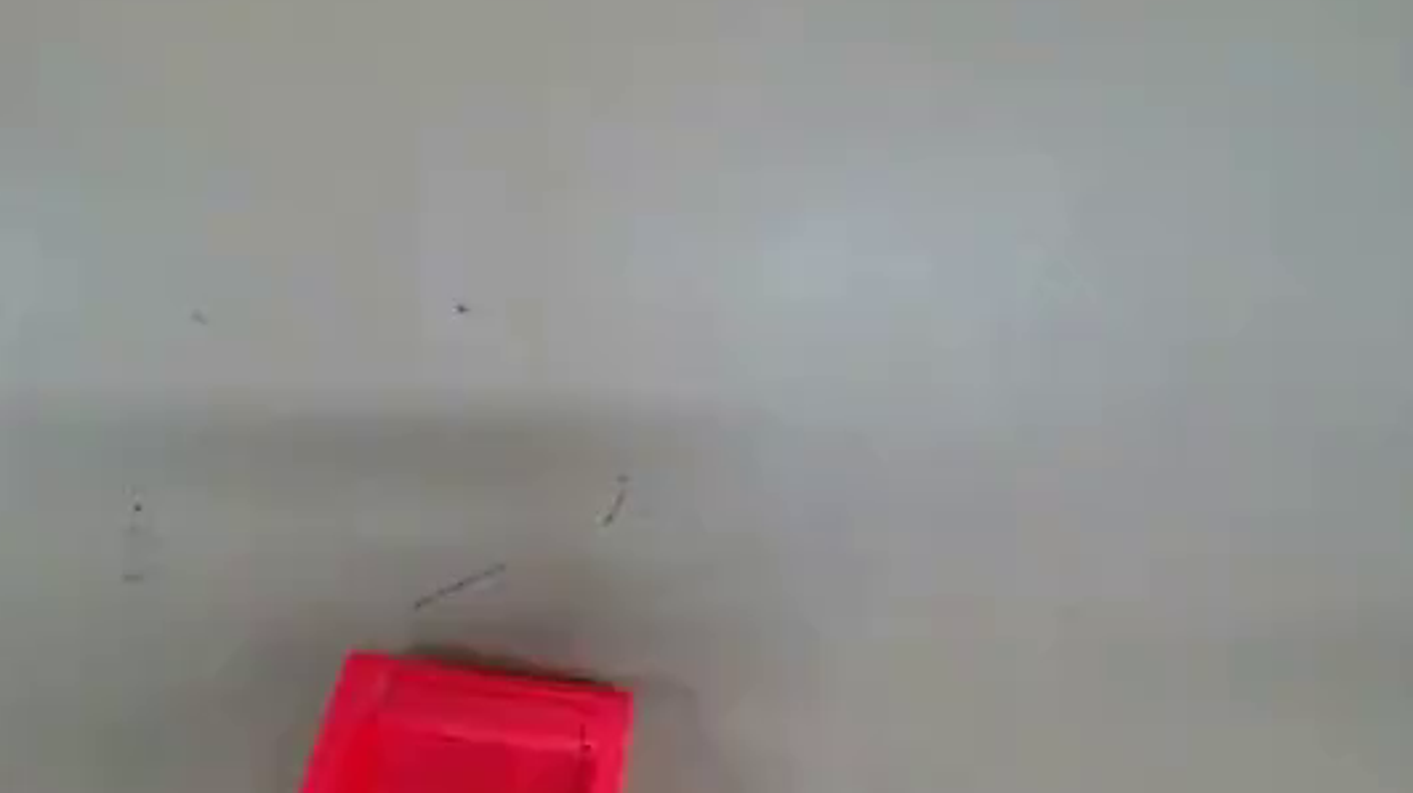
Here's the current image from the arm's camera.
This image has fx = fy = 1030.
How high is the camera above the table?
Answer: 0.419 metres.
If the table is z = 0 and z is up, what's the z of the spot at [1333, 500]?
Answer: 0.000 metres.
